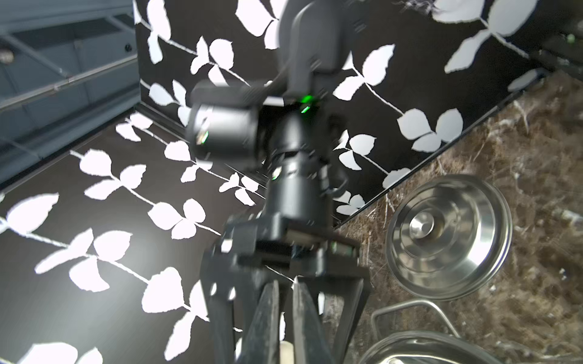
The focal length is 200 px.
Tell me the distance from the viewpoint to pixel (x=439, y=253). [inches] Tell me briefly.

Pixel (x=439, y=253) lies at roughly 15.5 inches from the camera.

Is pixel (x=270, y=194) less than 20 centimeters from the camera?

Yes

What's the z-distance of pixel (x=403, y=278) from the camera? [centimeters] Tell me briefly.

Pixel (x=403, y=278) lies at roughly 45.6 centimeters from the camera.

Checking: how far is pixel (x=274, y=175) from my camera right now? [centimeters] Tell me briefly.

Pixel (x=274, y=175) has a depth from the camera of 16.5 centimeters.

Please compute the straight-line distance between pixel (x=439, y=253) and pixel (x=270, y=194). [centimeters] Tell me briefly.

From pixel (x=439, y=253) to pixel (x=270, y=194) it is 40.7 centimeters.

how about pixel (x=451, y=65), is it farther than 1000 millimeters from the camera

No

